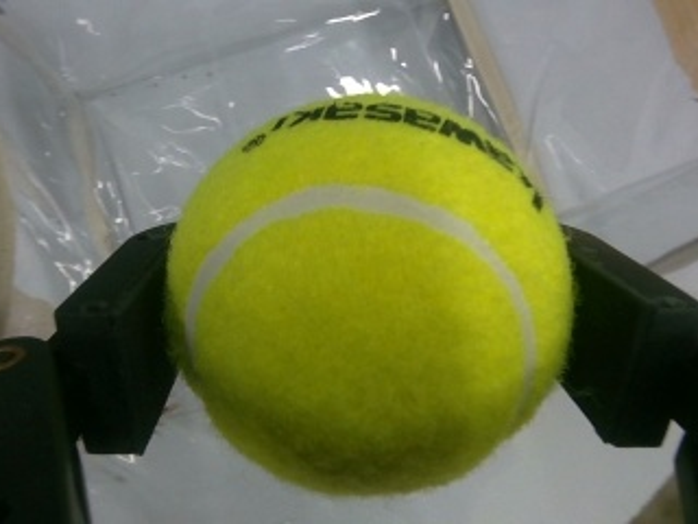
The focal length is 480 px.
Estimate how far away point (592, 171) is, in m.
0.27
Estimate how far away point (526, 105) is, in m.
0.27
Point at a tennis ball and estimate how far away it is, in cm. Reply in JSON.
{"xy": [371, 289], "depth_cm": 6.3}
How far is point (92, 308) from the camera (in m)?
0.07
